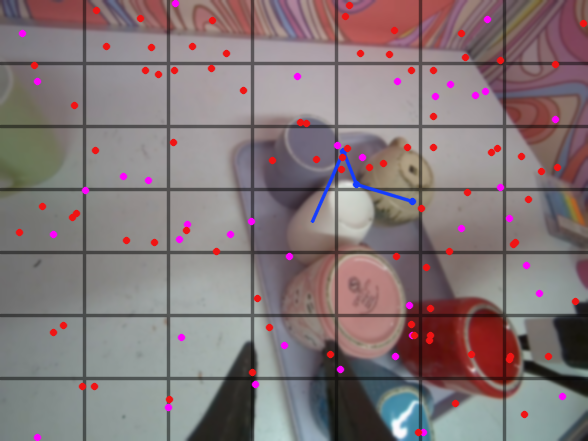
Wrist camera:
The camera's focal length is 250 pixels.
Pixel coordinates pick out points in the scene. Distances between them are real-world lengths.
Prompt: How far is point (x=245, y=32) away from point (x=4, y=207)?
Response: 44.3 cm

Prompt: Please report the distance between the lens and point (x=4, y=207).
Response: 25.4 cm

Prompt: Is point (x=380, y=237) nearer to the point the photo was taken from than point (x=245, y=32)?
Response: yep

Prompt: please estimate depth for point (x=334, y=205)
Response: 24.6 cm

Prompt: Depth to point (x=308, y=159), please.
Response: 27.7 cm

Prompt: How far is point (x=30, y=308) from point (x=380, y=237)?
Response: 41.1 cm

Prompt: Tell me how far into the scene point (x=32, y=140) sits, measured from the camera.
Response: 22.7 cm

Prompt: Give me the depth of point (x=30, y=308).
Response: 23.3 cm

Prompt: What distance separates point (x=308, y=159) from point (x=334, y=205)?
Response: 6.4 cm

